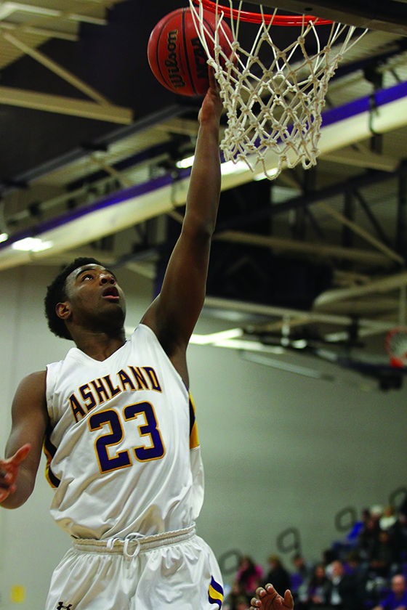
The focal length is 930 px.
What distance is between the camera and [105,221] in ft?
31.6

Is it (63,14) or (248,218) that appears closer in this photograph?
(63,14)

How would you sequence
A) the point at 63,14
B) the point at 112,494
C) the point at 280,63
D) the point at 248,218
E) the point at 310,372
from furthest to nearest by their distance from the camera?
the point at 310,372 → the point at 248,218 → the point at 63,14 → the point at 280,63 → the point at 112,494

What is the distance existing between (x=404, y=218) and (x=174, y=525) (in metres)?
10.2

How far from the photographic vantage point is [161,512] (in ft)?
9.11

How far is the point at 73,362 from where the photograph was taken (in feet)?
9.93

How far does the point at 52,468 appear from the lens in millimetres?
2912

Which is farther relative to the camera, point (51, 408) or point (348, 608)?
point (348, 608)

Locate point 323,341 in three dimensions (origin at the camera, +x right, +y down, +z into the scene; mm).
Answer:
(1815, 554, 13984)

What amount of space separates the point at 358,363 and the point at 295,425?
3501 mm

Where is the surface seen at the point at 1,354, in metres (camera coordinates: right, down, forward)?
(-3.11, 0.75, 14.22)

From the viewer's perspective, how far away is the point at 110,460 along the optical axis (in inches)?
110

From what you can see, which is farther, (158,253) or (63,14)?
(158,253)

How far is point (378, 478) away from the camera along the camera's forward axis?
61.4ft

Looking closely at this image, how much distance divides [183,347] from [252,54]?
4.42 feet

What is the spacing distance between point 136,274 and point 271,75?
11314 millimetres

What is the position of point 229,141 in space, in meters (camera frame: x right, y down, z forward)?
(0.10, -0.66, 3.75)

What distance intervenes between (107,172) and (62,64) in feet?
12.3

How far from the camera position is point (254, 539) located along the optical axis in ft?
55.3

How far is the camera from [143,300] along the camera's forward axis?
49.4ft

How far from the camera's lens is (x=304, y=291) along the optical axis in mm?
13570

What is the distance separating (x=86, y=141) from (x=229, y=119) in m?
6.42

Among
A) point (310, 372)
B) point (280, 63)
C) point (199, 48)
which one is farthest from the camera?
point (310, 372)
